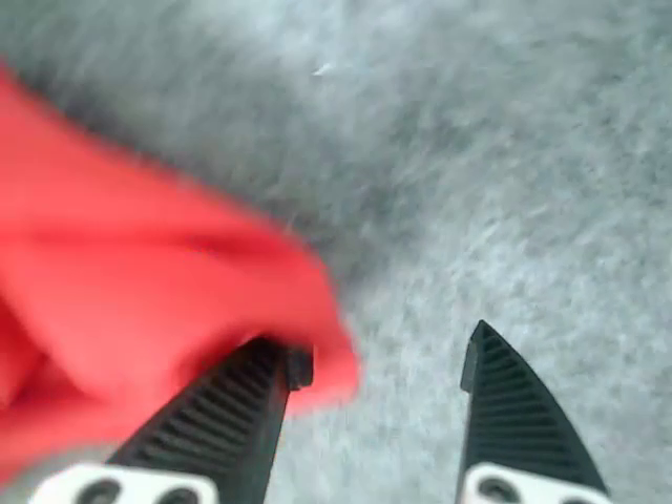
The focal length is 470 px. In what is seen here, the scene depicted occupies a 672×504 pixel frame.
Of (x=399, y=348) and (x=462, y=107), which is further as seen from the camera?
(x=399, y=348)

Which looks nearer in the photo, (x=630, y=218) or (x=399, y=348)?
(x=630, y=218)

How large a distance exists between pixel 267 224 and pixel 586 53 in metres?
0.103

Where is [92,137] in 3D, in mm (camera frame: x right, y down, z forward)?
(-75, -34, 140)

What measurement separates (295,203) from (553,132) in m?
0.079

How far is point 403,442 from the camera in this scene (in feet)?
0.645

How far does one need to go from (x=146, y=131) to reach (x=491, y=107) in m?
0.100

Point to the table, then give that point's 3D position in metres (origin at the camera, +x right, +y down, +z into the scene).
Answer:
[505,158], at (0.047, -0.028, 0.141)

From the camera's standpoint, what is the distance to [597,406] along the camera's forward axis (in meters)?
0.186

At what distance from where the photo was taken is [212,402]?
0.095 m

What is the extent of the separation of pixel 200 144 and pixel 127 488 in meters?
0.098

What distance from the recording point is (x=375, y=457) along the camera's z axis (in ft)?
0.659

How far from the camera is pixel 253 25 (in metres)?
0.126

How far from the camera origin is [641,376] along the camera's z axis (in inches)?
7.03

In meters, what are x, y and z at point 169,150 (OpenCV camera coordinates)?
(-0.053, -0.030, 0.142)

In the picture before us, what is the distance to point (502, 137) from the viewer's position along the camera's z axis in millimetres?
138

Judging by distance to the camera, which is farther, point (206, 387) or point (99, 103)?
point (99, 103)

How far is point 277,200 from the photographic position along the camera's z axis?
14.8 centimetres
